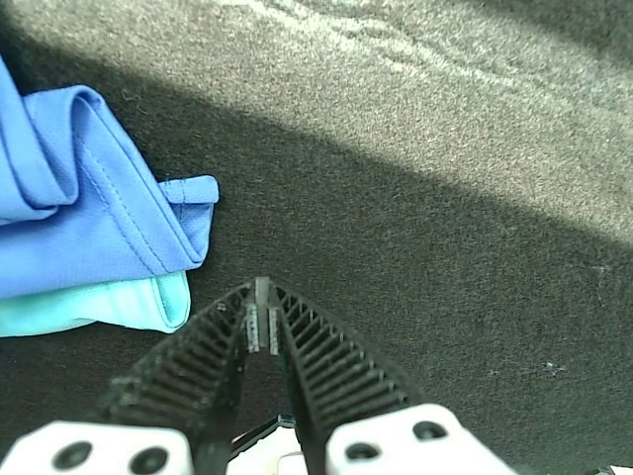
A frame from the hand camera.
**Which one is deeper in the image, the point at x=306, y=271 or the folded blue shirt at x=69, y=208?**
The point at x=306, y=271

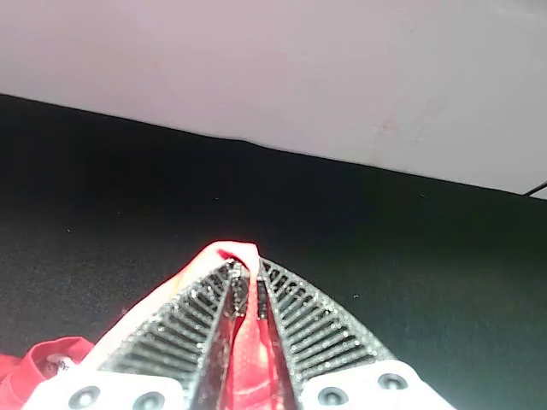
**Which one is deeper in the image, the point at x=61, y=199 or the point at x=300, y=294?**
The point at x=61, y=199

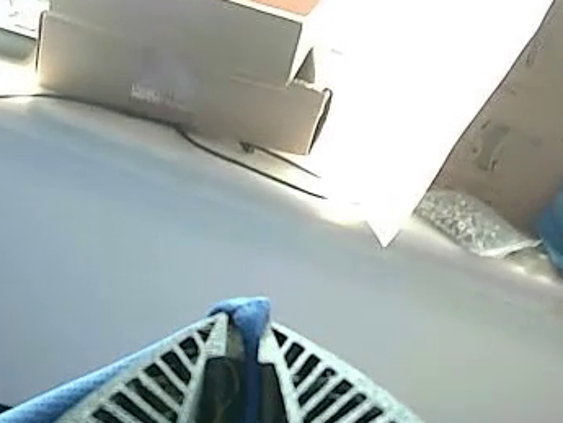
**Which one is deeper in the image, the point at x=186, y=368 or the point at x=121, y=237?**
The point at x=121, y=237

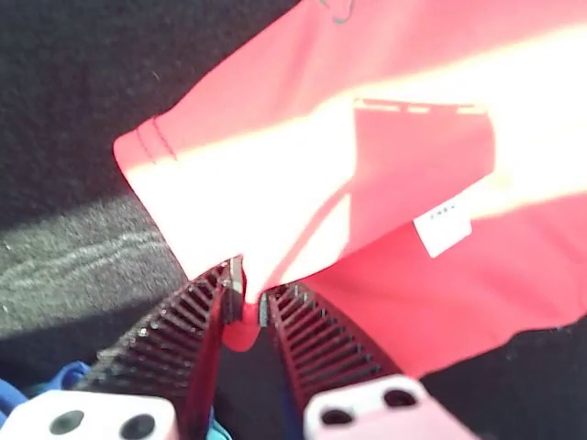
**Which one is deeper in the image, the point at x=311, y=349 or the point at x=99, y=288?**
The point at x=99, y=288

